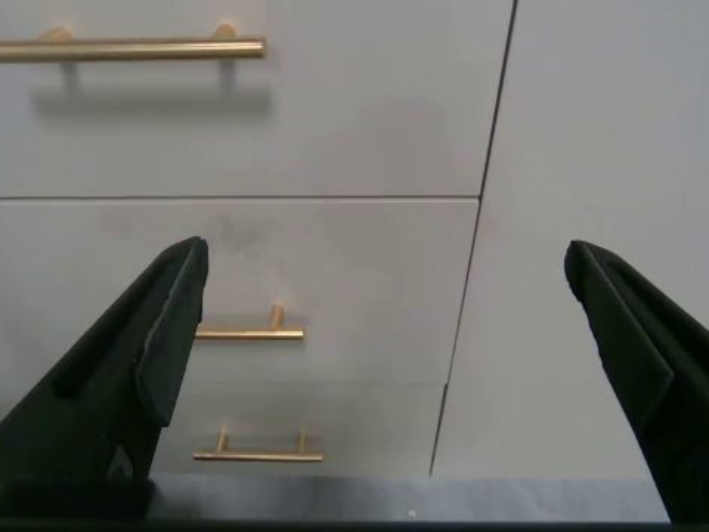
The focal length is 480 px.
What's the camera's distance to the surface at 118,138, in cm?
31.9 centimeters
Estimate the camera's range to the surface at 389,306. (Unit: cm)
43.9 centimeters
Guess how far the surface at 240,144 is from the lens. (Unit: cm)
32.6 centimeters
Along the camera's depth axis, how much farther is the surface at 0,376 than the surface at 176,222, in cm?
14.7 centimeters
